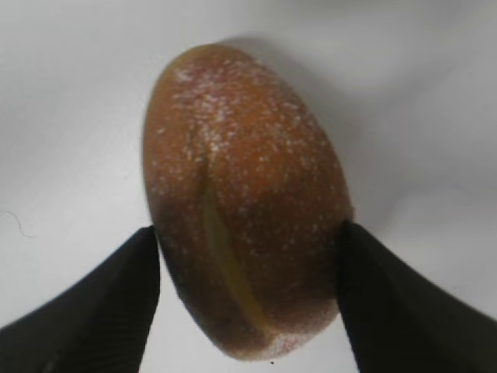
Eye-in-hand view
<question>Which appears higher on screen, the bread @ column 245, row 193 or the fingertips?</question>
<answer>the bread @ column 245, row 193</answer>
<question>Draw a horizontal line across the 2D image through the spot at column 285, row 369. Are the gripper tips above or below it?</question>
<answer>above</answer>
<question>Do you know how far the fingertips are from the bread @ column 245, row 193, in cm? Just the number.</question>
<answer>2.6</answer>
